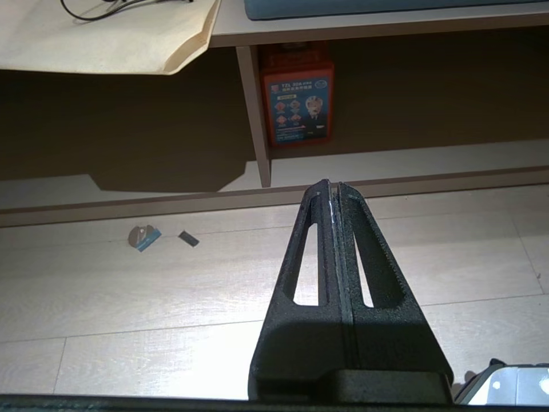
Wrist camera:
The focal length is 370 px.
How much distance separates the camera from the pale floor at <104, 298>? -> About 75.5 cm.
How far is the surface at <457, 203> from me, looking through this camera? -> 79.8 cm or so.
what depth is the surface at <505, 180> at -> Roughly 78.1 cm from the viewpoint.
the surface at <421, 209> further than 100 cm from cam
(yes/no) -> no
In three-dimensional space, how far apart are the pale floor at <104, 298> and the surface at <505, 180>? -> I get 87.4 cm.
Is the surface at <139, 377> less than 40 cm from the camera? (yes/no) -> no
